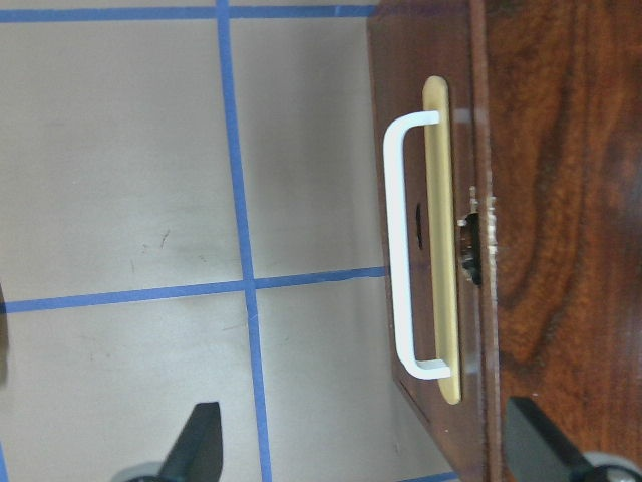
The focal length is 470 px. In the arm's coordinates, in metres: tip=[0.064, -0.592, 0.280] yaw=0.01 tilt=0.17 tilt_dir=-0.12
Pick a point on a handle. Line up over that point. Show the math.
Handle: pixel (444, 369)
Spot straight below the gripper: (287, 264)
Error right in the picture ≈ 0.085 m
Error up in the picture ≈ -0.042 m
Picture right, in the arm's axes = (cos(yaw), sin(yaw)) = (cos(0.01), sin(0.01)) = (1.000, 0.010)
Picture up, in the arm's axes = (-sin(yaw), cos(yaw)) = (-0.010, 1.000)
Move = error right · picture right + error up · picture up = 0.085 · (1.000, 0.010) + (-0.042) · (-0.010, 1.000) = (0.085, -0.041) m
Goal = tip + move = (0.064, -0.592) + (0.085, -0.041) = (0.149, -0.633) m
Distance to move = √(0.085² + (-0.041)²) = 0.094 m
Lined up already (within 0.02 m)? 0.094 ≥ 0.02, so no
